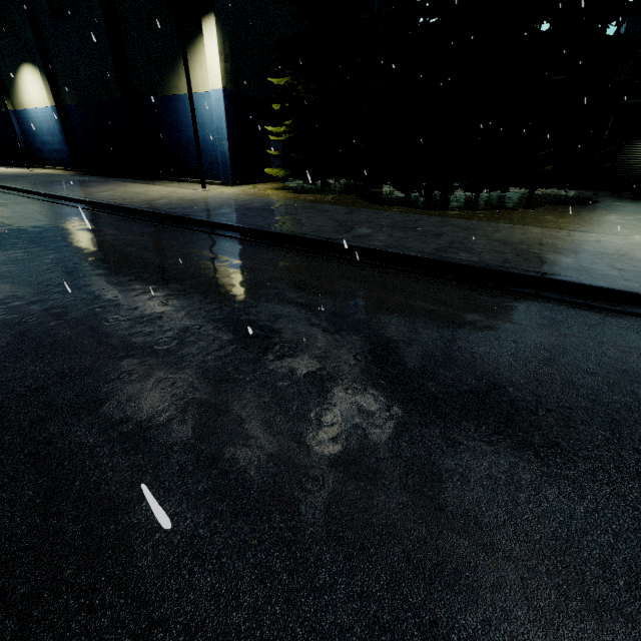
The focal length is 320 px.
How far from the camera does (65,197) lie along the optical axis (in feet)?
47.8

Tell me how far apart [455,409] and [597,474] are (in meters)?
1.19

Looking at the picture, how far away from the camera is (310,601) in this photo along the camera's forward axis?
191cm

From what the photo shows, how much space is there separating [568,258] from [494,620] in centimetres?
774

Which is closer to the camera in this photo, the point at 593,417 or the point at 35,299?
the point at 593,417

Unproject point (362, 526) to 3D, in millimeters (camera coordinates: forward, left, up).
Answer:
(2291, -297, -1471)

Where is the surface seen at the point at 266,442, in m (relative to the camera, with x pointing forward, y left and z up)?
(2.93, 0.49, -1.11)

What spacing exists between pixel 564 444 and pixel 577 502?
62 cm

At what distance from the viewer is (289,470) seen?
8.80ft

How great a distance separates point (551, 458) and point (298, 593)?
2381 millimetres

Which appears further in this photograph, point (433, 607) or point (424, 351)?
point (424, 351)

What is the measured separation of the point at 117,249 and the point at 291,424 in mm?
7658

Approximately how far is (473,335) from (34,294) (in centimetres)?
744

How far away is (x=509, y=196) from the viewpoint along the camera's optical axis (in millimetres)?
18312

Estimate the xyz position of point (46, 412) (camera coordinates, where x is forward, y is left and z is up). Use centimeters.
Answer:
(322, 275, -92)

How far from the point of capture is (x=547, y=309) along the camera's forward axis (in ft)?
18.0

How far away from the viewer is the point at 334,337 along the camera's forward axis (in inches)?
181

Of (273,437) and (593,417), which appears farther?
(593,417)

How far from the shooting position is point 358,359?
4.12 m

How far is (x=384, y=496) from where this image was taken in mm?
2492

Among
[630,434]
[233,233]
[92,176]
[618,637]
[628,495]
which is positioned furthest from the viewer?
[92,176]

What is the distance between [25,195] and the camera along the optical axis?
1595 centimetres

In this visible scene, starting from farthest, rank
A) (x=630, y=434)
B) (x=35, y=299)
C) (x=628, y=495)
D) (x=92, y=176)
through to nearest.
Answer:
(x=92, y=176)
(x=35, y=299)
(x=630, y=434)
(x=628, y=495)
